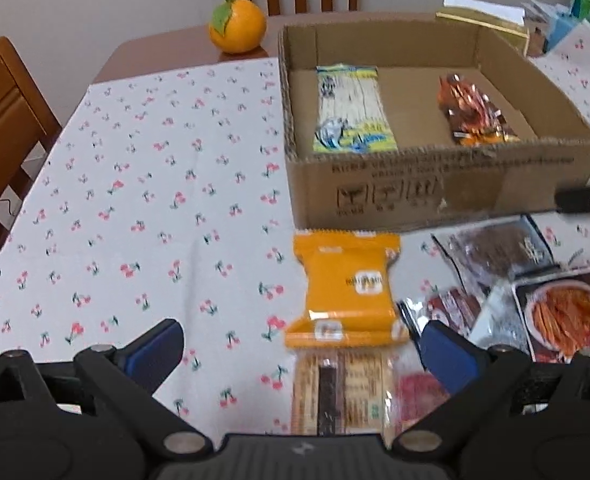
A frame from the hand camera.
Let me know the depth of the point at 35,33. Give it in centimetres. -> The point at 35,33 sits about 109.6 centimetres away.
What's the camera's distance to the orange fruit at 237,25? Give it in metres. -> Roughly 0.466 metres.
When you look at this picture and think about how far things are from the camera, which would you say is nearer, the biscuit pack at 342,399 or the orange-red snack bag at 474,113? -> The biscuit pack is in front.
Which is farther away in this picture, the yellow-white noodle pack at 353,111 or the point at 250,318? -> The yellow-white noodle pack at 353,111 lies farther out.
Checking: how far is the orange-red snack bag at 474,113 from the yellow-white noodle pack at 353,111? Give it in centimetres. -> They're about 11.1 centimetres apart.
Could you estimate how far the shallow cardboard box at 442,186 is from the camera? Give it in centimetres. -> Approximately 25.8 centimetres.
